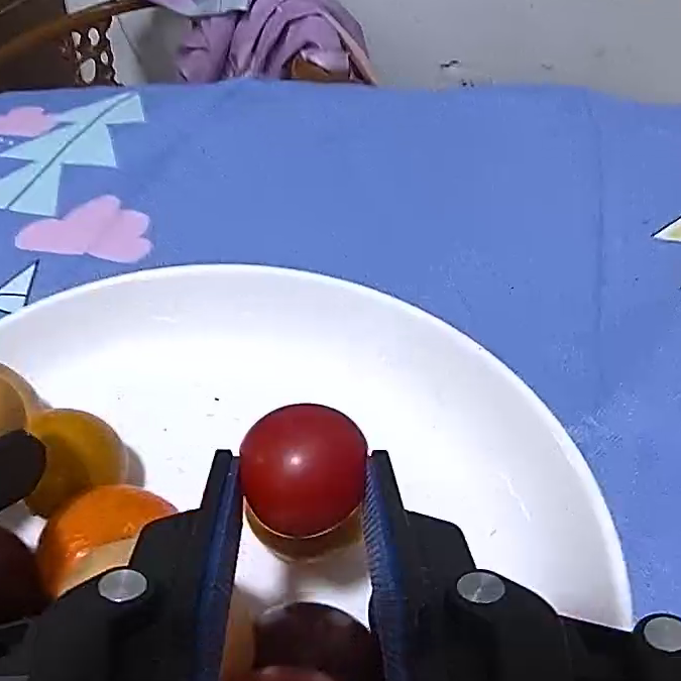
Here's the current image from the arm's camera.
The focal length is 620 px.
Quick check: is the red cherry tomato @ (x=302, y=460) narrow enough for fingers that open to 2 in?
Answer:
yes
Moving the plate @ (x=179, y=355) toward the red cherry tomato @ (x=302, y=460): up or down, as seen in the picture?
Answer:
down
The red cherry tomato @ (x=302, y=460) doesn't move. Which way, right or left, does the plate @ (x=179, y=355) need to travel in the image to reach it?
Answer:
right
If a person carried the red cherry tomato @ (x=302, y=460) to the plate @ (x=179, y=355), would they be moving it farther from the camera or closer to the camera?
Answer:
farther
